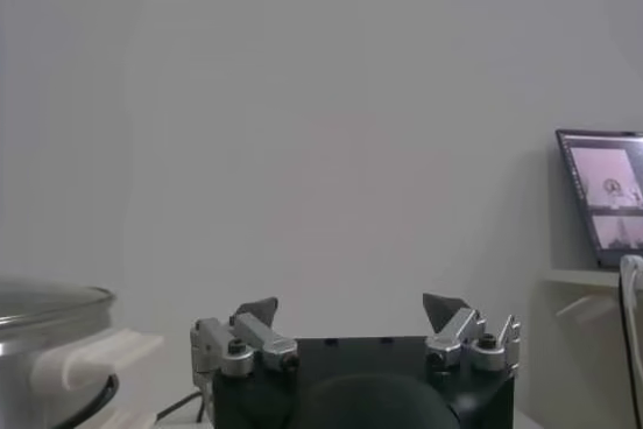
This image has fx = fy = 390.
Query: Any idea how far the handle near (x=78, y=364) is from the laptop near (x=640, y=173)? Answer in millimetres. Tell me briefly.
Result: 816 mm
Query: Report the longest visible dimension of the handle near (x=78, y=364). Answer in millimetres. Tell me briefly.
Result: around 85 mm
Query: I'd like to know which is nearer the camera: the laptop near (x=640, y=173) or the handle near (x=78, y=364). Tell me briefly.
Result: The handle is the nearer one.
